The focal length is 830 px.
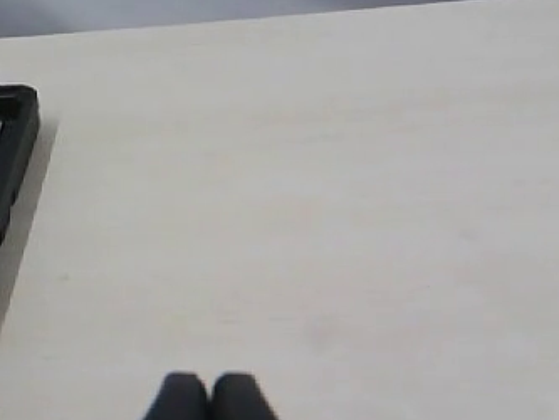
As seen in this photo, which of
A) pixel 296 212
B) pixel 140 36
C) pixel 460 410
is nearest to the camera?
pixel 460 410

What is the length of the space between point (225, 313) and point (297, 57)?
0.267 meters

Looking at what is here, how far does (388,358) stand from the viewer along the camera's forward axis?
1.160 feet

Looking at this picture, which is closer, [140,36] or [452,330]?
[452,330]

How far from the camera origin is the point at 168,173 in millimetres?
473

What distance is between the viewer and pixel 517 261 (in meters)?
0.405

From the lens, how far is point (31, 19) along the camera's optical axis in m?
0.880

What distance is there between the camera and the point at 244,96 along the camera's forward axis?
547mm

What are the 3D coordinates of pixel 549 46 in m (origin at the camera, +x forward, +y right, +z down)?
(0.593, 0.182, -0.111)

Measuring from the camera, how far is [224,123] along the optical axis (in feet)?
1.701

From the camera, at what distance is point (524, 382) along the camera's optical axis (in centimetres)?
34.3

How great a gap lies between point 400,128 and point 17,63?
0.288m

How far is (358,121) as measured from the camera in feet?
1.694

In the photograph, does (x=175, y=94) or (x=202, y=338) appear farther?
(x=175, y=94)

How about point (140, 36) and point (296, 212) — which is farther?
point (140, 36)

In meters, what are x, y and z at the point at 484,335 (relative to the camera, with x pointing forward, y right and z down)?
(0.365, 0.086, 0.053)

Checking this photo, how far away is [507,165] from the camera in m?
0.473

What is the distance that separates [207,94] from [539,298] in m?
0.260

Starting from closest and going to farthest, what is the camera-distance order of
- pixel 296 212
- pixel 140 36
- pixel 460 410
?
pixel 460 410, pixel 296 212, pixel 140 36

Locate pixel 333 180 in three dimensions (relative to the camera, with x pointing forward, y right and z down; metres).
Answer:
(0.463, 0.029, -0.016)

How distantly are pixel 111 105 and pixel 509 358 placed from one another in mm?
308

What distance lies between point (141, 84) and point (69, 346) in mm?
253

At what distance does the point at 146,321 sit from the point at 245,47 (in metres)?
0.294
